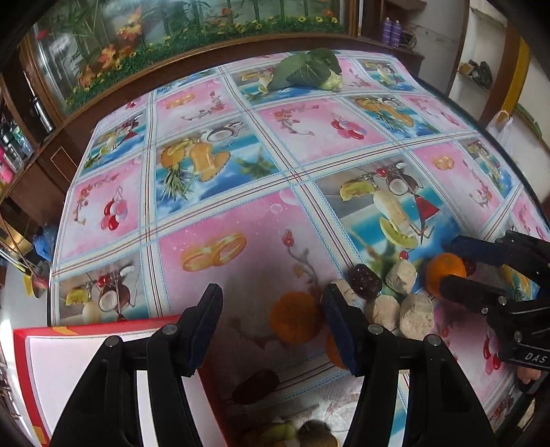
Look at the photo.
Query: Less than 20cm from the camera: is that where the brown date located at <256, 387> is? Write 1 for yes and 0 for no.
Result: 1
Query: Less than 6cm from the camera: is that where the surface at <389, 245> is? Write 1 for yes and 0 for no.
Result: 0
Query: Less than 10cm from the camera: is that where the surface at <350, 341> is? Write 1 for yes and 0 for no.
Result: 1
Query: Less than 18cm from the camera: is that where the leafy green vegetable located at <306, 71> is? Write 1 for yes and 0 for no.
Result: 0
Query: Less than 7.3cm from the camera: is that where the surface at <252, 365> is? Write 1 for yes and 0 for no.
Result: 0
